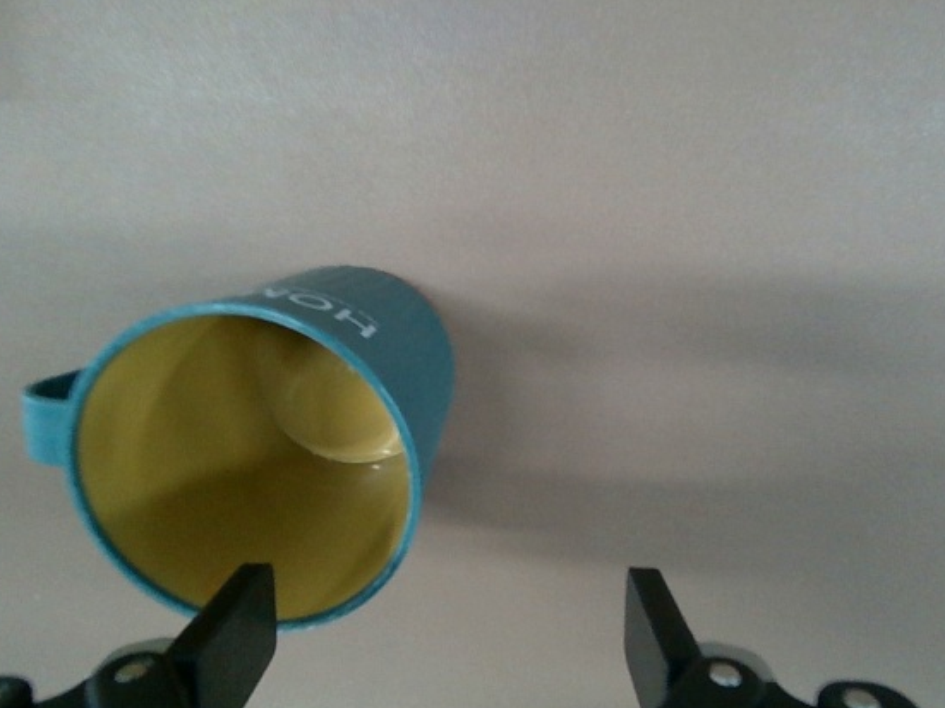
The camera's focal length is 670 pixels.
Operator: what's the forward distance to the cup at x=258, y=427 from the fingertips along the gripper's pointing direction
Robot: ~2.8 in
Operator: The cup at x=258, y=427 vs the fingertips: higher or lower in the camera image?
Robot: higher
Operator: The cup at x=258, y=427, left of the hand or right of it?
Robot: left
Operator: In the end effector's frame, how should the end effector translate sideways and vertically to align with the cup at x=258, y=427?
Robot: 2.9 in left, 0.9 in up
